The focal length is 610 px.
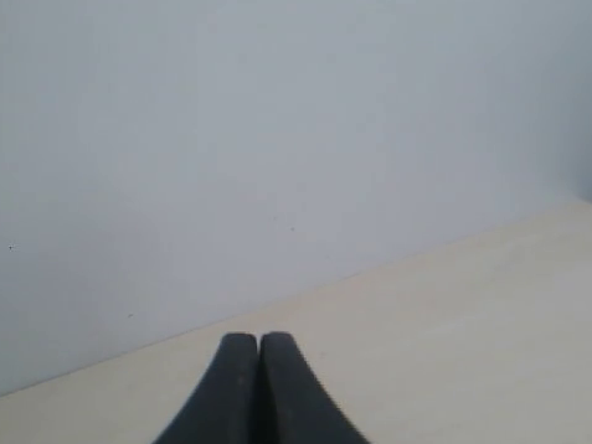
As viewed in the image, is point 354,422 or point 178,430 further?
point 354,422

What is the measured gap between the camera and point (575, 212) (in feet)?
2.432

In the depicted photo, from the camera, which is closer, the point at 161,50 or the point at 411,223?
the point at 161,50

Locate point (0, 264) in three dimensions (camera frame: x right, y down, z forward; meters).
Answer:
(-0.319, 0.046, 0.647)

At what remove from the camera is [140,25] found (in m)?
0.590

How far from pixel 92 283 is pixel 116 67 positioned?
24.1 cm

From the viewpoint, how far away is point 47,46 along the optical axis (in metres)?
0.580

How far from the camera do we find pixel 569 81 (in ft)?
2.323

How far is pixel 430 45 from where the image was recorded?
0.659m

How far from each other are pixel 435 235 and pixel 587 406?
0.320 metres

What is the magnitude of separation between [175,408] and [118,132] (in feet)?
0.926

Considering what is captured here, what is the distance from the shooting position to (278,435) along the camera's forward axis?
83 millimetres

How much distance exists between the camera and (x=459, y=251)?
2.389 feet

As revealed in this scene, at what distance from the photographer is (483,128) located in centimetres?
70.7

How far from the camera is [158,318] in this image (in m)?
0.707

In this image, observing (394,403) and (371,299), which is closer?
(394,403)

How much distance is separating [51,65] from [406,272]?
1.449 ft

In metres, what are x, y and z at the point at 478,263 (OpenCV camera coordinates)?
(0.198, 0.045, 0.686)

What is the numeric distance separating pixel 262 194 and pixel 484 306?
0.256 meters

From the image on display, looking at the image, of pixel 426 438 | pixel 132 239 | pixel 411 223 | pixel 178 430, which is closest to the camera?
pixel 178 430

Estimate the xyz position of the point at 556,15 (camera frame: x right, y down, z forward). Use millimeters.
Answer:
(278, -222, 677)

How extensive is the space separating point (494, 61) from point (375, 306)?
29.6cm

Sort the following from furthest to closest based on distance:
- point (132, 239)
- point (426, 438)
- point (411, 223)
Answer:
point (411, 223)
point (132, 239)
point (426, 438)
